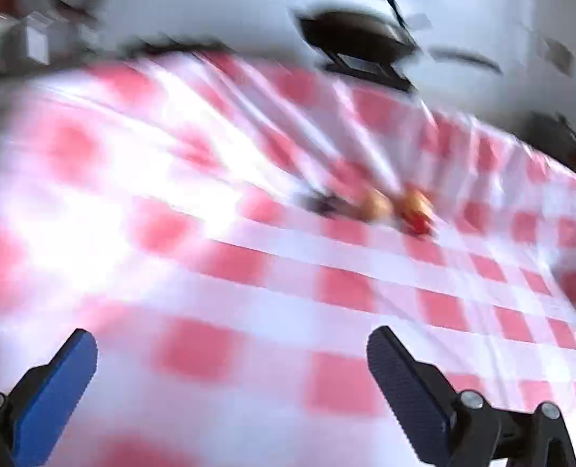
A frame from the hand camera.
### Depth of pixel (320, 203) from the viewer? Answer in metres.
0.44 m

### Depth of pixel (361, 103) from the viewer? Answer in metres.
0.41 m

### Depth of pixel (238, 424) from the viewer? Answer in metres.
0.18 m

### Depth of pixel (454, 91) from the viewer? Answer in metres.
0.89 m

